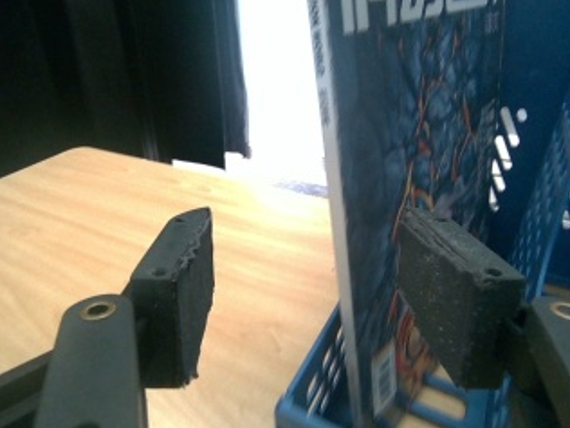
I'd like the distance from the camera to the magazine @ (404, 150). Give it in meters. Just the number. If something is missing from the image, reply none.

0.171

I'm trying to figure out if pixel (318, 22) or pixel (226, 230) is closer to the camera. Which?

pixel (318, 22)

